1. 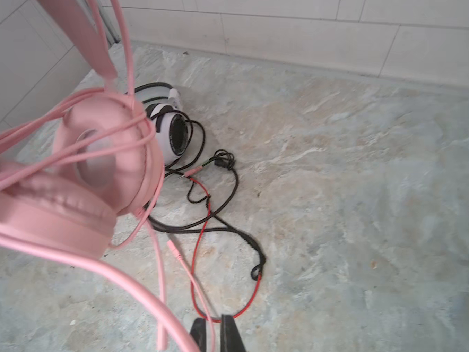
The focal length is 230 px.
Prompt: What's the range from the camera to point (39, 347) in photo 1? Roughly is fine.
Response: Point (39, 347) in photo 1 sits about 314 mm away.

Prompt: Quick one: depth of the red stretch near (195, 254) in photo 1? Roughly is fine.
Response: The red stretch near (195, 254) in photo 1 sits about 347 mm away.

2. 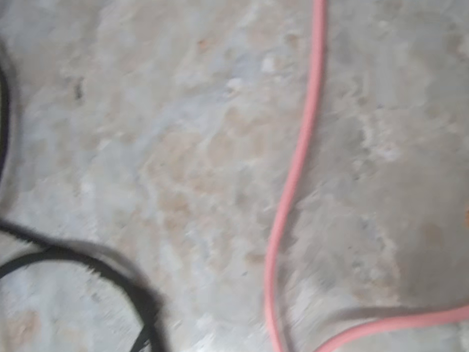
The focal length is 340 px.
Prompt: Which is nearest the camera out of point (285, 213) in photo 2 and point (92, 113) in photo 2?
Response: The nearer one is point (285, 213) in photo 2.

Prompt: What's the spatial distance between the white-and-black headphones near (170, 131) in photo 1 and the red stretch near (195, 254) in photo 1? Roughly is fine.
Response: Somewhere around 189 mm.

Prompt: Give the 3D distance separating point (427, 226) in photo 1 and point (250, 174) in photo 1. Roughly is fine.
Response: Best guess: 248 mm.

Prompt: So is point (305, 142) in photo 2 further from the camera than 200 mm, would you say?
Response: No

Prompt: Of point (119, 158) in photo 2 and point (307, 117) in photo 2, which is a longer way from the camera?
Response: Point (119, 158) in photo 2 is deeper.

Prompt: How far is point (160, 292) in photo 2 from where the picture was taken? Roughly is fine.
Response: It's about 162 mm away.

